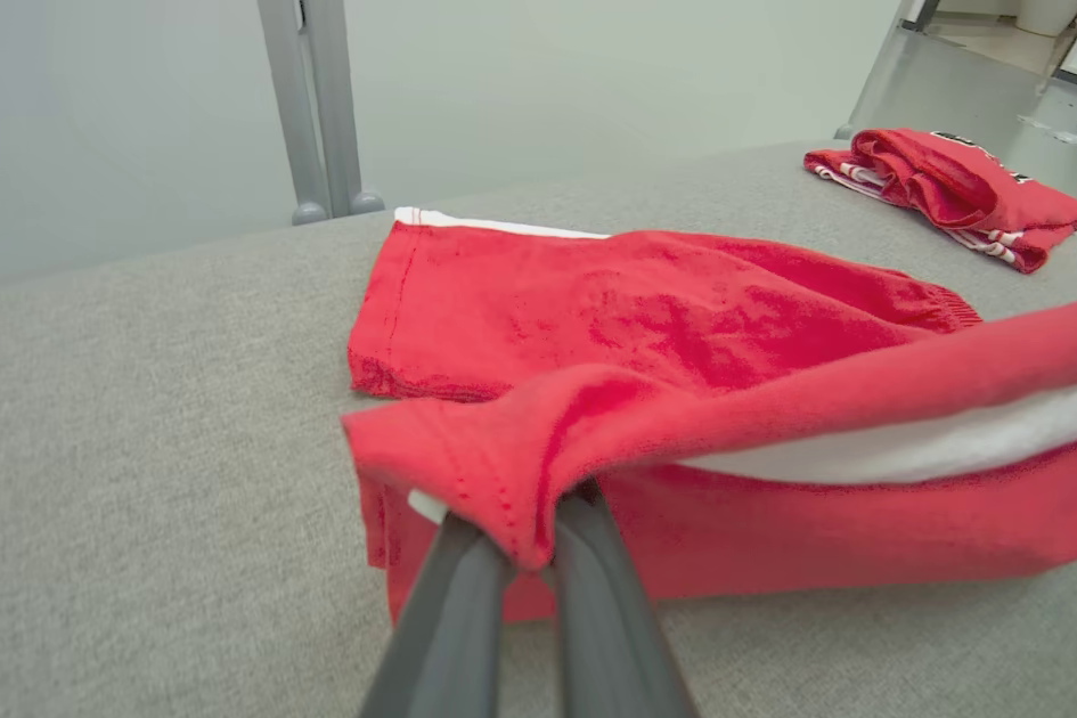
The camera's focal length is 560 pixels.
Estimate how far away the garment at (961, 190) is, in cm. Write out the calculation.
Actual size ≈ 18.2 cm
Opposite edges: (854, 139), (1063, 239)
Size in the image = √((1063 − 854)² + (239 − 139)²) = 232 px
Depth = focal length × actual size / size in the image = 560 × 18.2 / 232 = 43.9 cm
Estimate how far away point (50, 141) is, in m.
0.481
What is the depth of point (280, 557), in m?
0.185
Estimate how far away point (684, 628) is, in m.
0.182
